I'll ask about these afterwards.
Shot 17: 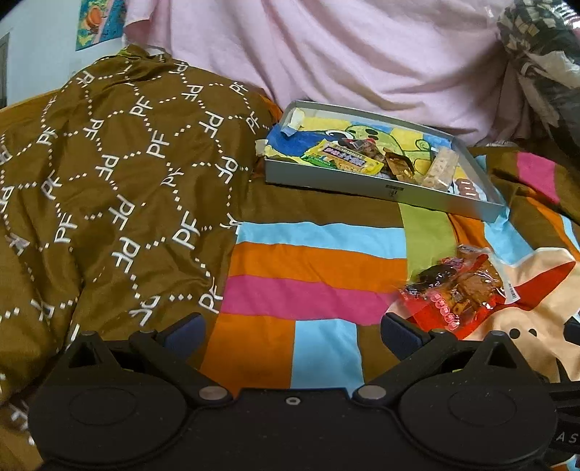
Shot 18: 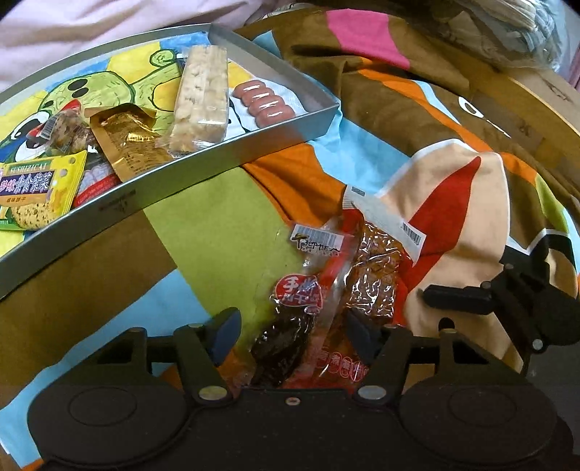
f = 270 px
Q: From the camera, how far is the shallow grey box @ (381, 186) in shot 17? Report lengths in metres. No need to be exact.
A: 0.32
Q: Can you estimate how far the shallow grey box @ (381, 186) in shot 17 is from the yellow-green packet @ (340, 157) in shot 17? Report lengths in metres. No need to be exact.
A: 0.08
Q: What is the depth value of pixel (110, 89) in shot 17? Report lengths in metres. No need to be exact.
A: 0.27
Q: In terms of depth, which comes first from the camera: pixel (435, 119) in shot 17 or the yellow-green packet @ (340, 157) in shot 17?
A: yellow-green packet @ (340, 157) in shot 17
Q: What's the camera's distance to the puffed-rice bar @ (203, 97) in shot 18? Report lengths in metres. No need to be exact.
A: 0.16
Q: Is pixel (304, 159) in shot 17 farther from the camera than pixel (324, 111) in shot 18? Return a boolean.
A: True
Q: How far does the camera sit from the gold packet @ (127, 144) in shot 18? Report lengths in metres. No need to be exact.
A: 0.14
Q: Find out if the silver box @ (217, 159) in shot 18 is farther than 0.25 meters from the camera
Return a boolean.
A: False
